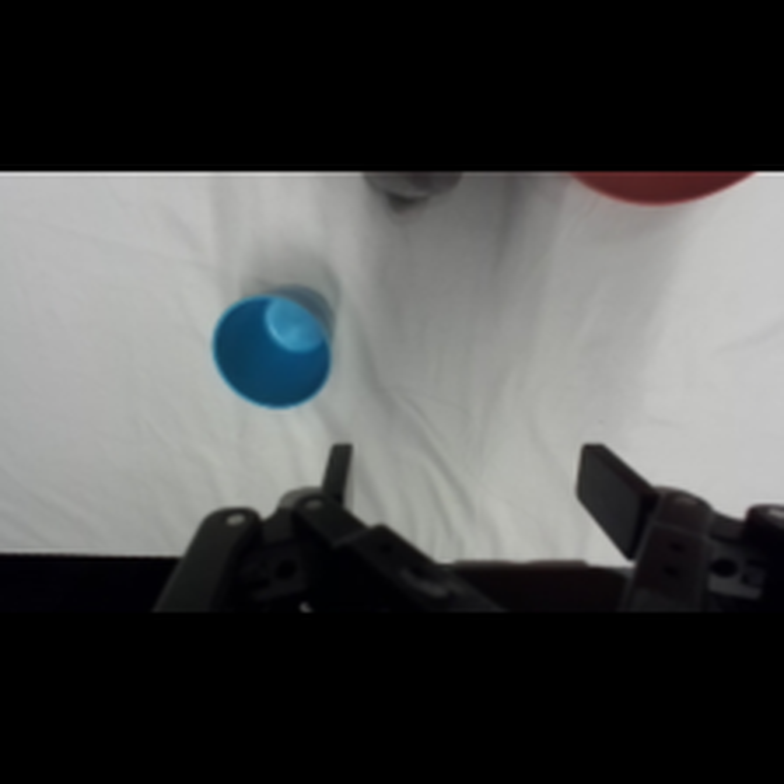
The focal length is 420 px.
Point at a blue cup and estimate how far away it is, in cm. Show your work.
Location: (274, 348)
Edge pixels: (215, 348), (330, 348)
Span in pixels = 330 − 215 = 115 px
Actual span ≈ 9.0 cm
Depth = focal length × actual span ÷ span in pixels = 420 × 9.0 ÷ 115 = 32.9 cm
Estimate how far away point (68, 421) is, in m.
0.399
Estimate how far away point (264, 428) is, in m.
0.396
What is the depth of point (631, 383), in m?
0.366
